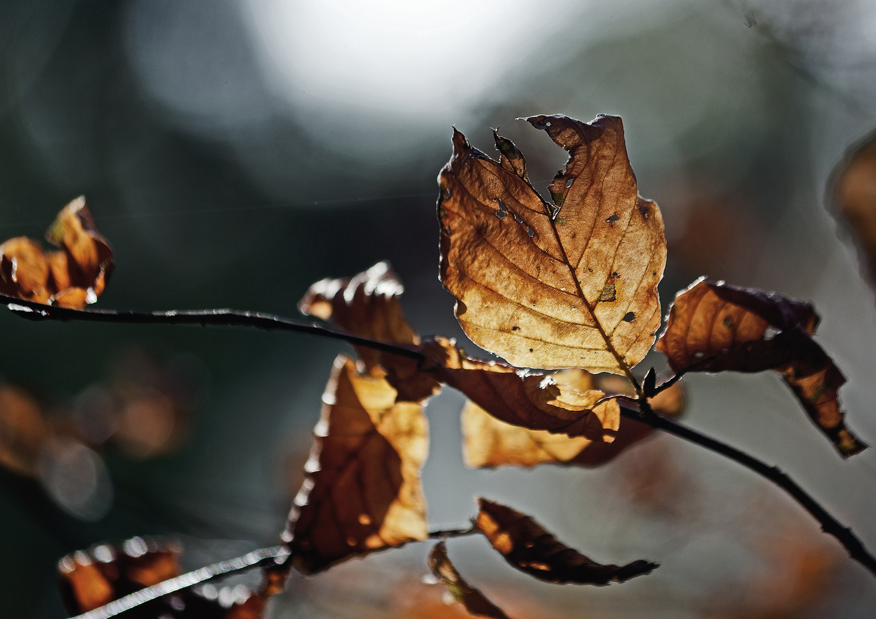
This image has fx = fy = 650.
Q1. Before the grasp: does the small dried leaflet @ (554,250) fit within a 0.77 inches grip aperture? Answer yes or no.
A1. No

